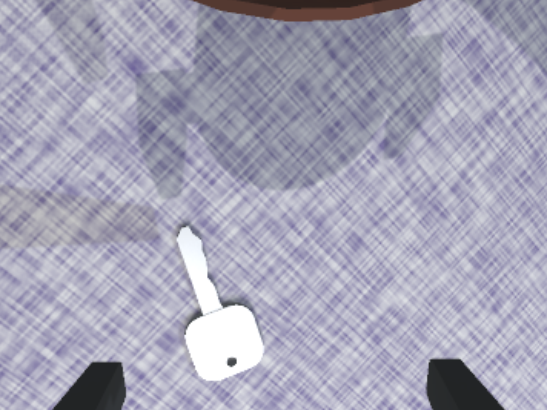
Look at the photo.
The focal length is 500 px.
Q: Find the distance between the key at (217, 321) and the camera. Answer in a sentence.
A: It's about 18.2 centimetres away.
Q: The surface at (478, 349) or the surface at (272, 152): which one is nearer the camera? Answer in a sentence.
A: The closer one is the surface at (272, 152).
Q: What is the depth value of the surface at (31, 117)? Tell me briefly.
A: Approximately 16.0 centimetres.
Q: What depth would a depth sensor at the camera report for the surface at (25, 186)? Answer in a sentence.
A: It's 16.3 centimetres away.
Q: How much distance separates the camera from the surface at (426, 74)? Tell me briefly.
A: Approximately 19.1 centimetres.
